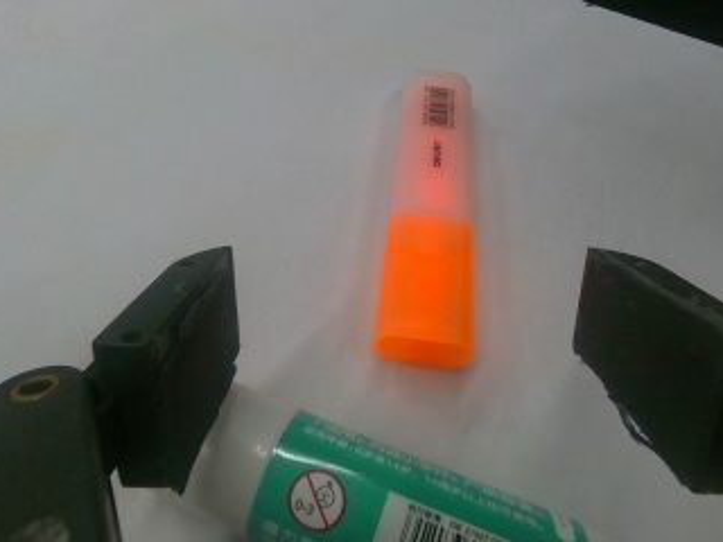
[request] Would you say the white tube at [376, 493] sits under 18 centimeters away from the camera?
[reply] yes
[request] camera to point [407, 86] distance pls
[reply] 18.2 centimeters
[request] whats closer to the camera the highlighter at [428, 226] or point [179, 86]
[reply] the highlighter at [428, 226]
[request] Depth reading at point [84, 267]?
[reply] 14.1 centimeters
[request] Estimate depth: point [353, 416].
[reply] 11.8 centimeters
